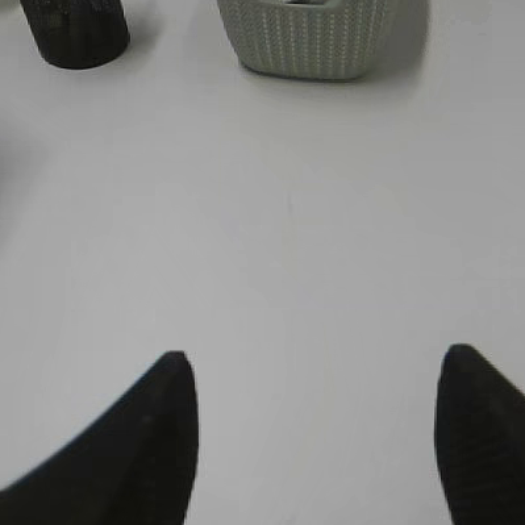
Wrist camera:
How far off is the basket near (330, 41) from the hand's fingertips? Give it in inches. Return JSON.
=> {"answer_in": 16.6}
